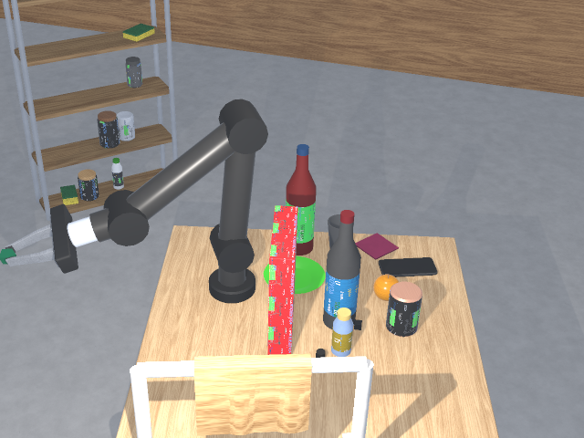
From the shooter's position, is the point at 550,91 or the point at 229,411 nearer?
the point at 229,411

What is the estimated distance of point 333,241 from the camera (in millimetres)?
2153

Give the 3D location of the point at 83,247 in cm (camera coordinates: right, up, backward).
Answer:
(-84.0, -11.6, -334.8)

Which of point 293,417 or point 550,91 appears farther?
point 550,91

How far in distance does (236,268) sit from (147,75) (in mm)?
3032

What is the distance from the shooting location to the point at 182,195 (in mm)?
3693

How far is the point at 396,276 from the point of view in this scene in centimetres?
209.6

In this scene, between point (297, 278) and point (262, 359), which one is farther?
point (297, 278)

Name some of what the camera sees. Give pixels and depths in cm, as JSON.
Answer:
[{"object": "bottle", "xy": [342, 333], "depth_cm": 181.3}]

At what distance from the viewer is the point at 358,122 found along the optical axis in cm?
433.0

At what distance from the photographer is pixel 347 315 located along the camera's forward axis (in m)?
1.799

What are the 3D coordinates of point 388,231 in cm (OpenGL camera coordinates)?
(40.7, -5.2, -350.9)

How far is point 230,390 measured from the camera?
143.1 centimetres

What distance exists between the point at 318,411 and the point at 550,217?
2238 mm

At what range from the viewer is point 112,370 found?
277.7cm

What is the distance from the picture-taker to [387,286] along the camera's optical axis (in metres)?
1.982

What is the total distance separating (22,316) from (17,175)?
1.011 metres

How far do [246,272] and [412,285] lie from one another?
413 millimetres
